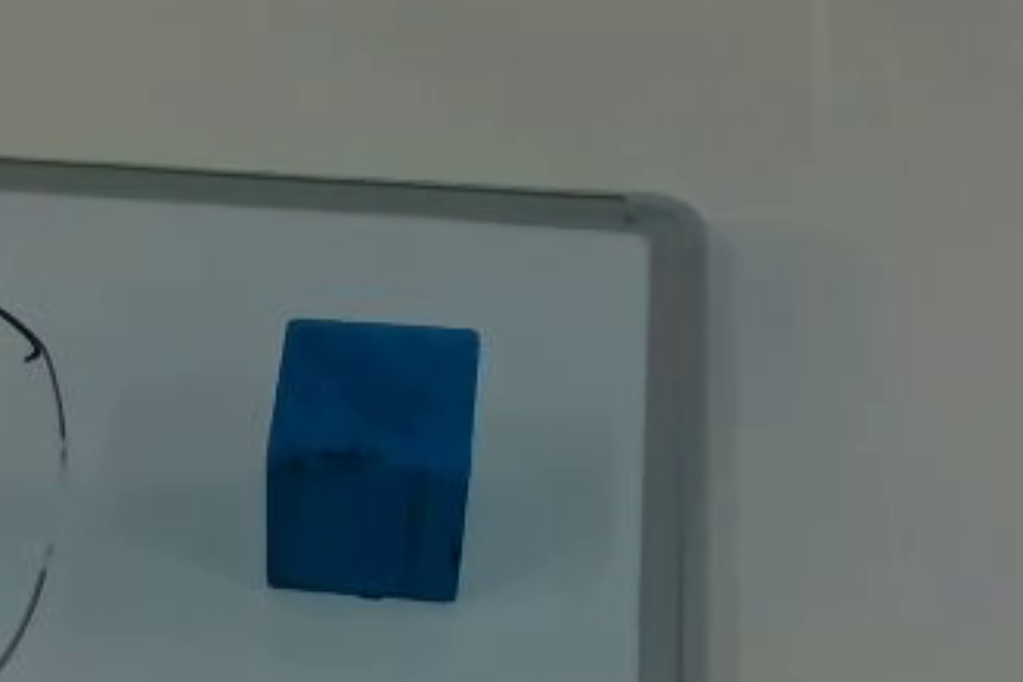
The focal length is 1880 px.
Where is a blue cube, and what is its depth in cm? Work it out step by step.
Location: (376, 401)
Edge pixels: (359, 593), (379, 324)
Span in the image = √((379 − 359)² + (593 − 324)²) = 270 px
True span ≈ 6.8 cm
Distance = focal length × true span ÷ span in the image = 1880 × 6.8 ÷ 270 = 47.3 cm
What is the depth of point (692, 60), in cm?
63.9
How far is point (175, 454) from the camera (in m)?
0.52
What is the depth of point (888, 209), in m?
0.58
